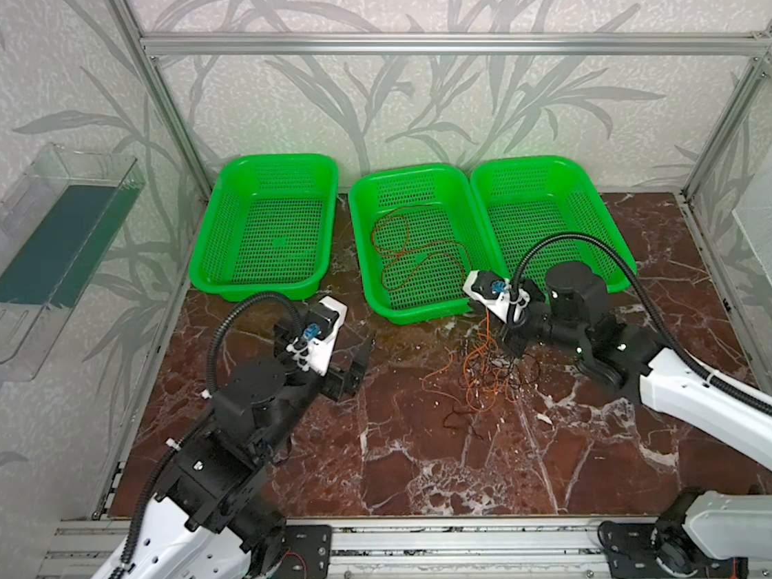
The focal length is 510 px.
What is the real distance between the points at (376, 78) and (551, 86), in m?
0.37
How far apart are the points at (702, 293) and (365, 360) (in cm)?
77.5
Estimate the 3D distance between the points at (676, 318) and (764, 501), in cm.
50.1
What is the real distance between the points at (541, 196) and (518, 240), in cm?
15.0
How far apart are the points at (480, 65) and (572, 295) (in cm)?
60.0
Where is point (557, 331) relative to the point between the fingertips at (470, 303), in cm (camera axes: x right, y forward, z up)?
10.2, -12.6, -2.0
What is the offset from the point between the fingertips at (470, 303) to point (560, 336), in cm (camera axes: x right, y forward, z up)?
10.6, -13.0, -2.5
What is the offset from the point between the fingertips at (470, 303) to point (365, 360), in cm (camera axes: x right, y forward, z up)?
-14.6, -14.0, -5.3
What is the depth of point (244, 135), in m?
1.15
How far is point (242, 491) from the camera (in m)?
0.52
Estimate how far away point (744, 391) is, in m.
0.50
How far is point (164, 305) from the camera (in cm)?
109.0
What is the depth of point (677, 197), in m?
1.25
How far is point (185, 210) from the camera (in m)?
1.20
